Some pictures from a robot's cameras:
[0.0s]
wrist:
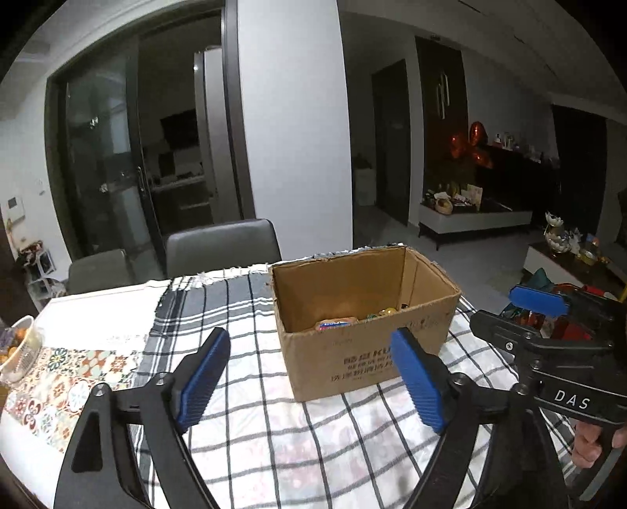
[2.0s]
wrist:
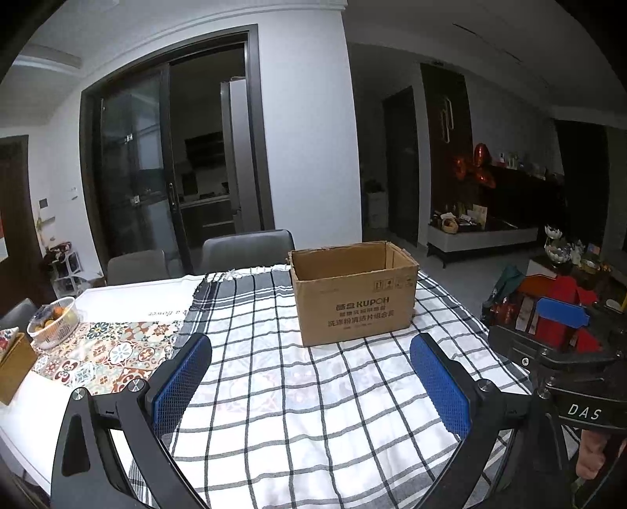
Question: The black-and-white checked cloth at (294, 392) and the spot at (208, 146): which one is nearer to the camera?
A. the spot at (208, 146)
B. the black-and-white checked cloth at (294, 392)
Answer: B

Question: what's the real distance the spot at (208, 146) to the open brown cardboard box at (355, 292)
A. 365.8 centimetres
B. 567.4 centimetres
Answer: A

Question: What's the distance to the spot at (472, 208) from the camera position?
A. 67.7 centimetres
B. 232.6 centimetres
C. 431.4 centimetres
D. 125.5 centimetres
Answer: B

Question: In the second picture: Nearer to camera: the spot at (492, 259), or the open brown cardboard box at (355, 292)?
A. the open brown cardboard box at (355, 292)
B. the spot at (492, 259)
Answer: A

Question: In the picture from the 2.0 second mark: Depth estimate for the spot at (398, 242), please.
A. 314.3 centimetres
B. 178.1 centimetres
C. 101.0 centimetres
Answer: A

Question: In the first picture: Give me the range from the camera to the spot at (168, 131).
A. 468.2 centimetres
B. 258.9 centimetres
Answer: B

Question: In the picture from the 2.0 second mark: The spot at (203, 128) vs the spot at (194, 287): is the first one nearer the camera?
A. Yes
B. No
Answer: B

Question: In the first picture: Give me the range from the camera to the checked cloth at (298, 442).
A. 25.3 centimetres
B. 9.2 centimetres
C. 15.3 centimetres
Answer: A

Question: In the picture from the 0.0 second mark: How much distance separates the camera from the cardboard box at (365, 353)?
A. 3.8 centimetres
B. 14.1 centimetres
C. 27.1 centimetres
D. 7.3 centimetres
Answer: C

